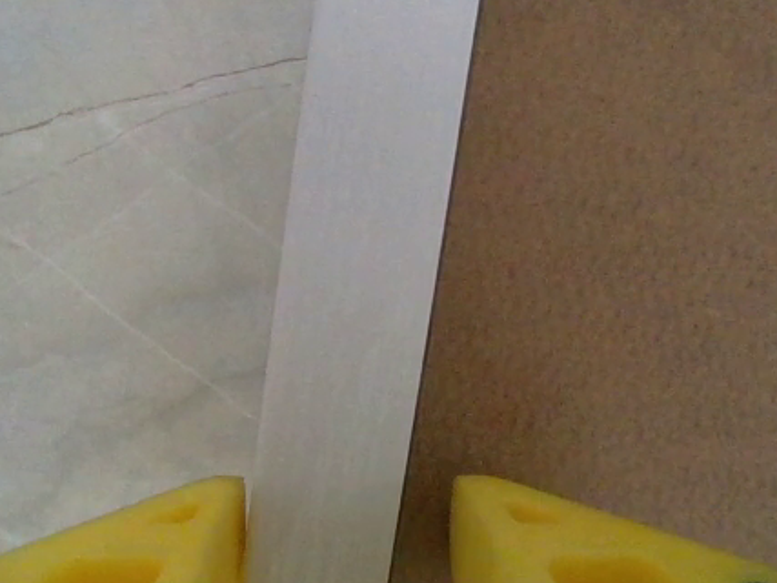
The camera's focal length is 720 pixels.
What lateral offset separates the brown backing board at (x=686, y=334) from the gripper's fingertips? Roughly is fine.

right: 5 centimeters

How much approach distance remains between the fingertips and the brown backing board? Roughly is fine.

approximately 3 centimeters

